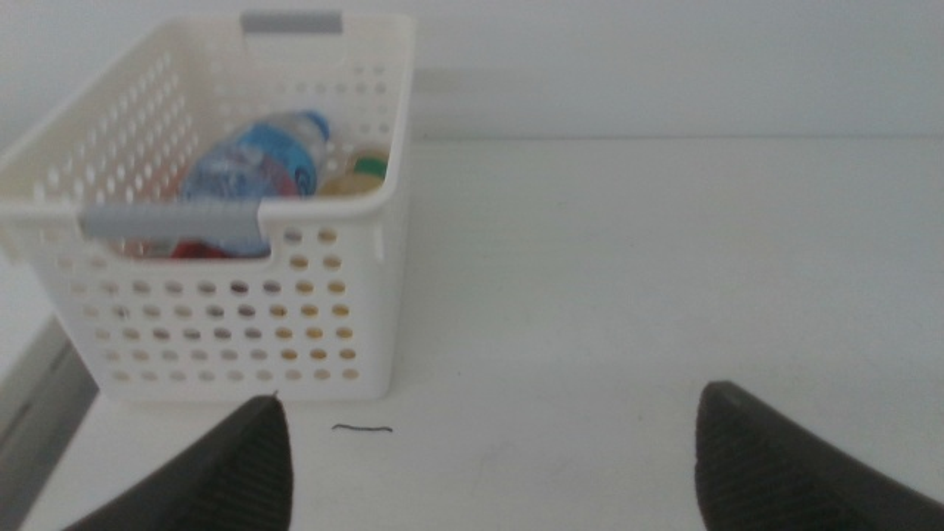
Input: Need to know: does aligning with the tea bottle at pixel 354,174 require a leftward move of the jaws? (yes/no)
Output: Yes
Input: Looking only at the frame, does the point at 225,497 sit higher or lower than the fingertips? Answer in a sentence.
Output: In the frame, the point at 225,497 appears lower than the fingertips.
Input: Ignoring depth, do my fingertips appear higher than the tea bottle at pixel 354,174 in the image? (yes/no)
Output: No.
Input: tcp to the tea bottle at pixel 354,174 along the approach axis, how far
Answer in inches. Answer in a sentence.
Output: The approach depth from the fingertips to the tea bottle at pixel 354,174 is about 14.2 inches.
